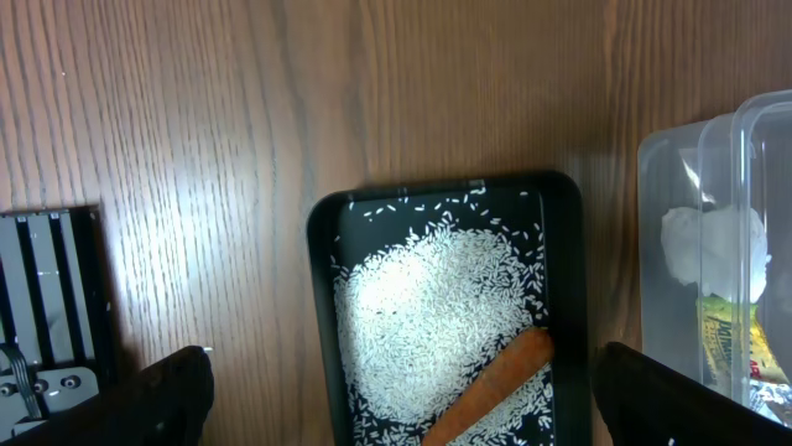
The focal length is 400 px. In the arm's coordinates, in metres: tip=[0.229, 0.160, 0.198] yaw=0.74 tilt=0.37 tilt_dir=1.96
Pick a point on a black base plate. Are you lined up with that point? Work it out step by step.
Black base plate: at (50, 297)
Going straight down, the gripper lands at: (361, 240)
Gap right in the picture ≈ -0.206 m
Gap up in the picture ≈ -0.033 m
Picture right, in the arm's axes = (cos(yaw), sin(yaw)) = (cos(0.74), sin(0.74)) = (0.738, 0.674)
Picture up, in the arm's axes = (-sin(yaw), cos(yaw)) = (-0.674, 0.738)
Move = gap right × picture right + gap up × picture up = -0.206 × (0.738, 0.674) + (-0.033) × (-0.674, 0.738) = (-0.130, -0.163) m
New position = tip + move = (0.229, 0.160) + (-0.130, -0.163) = (0.099, -0.003) m
Length of the move = √((-0.130)² + (-0.163)²) = 0.208 m
Lined up (within 0.02 m)? 0.208 ≥ 0.02, so no
